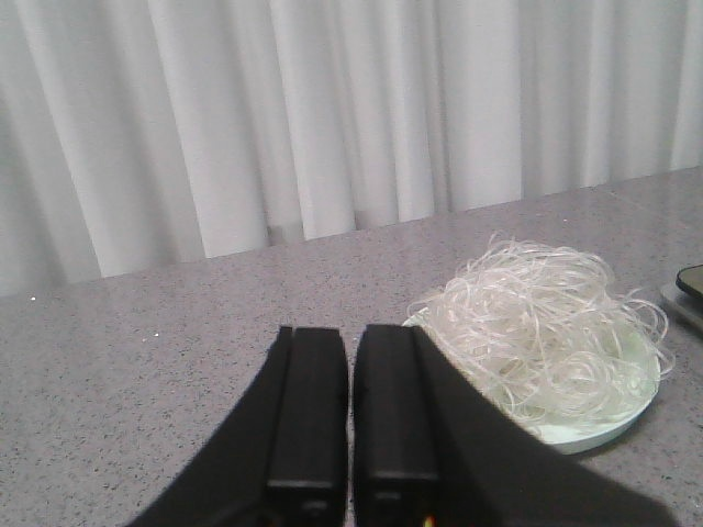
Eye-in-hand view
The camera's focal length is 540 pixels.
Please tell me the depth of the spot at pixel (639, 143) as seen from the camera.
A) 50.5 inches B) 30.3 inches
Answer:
B)
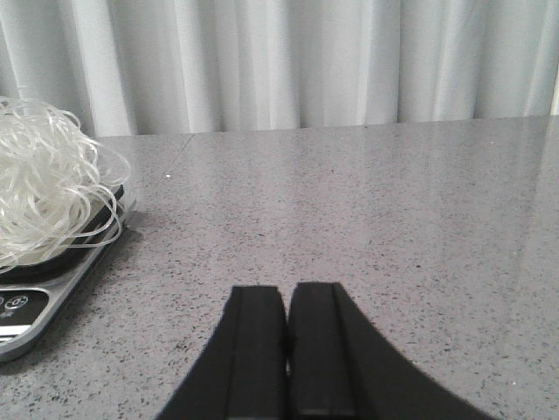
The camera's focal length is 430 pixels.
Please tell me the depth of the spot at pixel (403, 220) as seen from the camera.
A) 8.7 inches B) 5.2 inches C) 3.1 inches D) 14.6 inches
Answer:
D)
